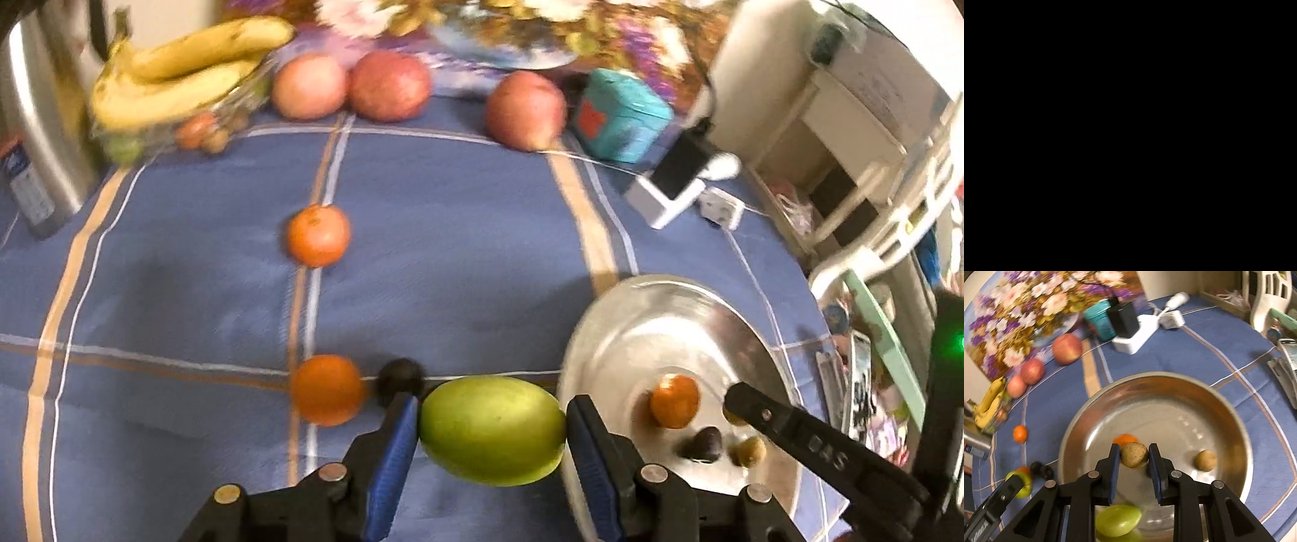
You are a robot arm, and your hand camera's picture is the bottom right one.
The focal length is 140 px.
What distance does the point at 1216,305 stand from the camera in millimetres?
300

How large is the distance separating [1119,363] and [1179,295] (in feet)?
0.978

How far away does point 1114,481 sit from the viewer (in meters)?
0.080

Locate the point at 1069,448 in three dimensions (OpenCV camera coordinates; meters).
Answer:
(-0.084, 0.057, 0.174)

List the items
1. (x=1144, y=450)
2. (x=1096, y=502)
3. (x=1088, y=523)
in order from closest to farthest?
(x=1088, y=523), (x=1096, y=502), (x=1144, y=450)

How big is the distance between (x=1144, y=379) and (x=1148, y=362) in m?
0.065

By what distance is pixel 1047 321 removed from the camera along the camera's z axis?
0.287 m

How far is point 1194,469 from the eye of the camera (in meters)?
0.142

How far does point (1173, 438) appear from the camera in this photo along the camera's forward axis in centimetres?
16.9

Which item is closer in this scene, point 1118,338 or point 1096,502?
point 1096,502

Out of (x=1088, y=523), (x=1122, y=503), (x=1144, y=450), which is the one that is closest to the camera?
(x=1088, y=523)

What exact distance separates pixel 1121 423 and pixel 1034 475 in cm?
19.9

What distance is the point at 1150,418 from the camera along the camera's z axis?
189 millimetres

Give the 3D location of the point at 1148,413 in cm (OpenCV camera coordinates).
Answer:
(2.4, 1.0, 19.3)

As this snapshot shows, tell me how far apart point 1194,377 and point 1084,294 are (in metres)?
0.341

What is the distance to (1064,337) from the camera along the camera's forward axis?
276mm

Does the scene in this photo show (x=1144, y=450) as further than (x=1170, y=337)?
No

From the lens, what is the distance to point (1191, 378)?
6.51 inches

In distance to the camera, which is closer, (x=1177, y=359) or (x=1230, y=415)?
(x=1230, y=415)

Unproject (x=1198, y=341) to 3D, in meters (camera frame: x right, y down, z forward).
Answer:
(0.133, -0.130, 0.235)

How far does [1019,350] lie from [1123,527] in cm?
48.0

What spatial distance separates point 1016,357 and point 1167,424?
1.494 feet

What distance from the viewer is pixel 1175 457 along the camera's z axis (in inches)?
6.17
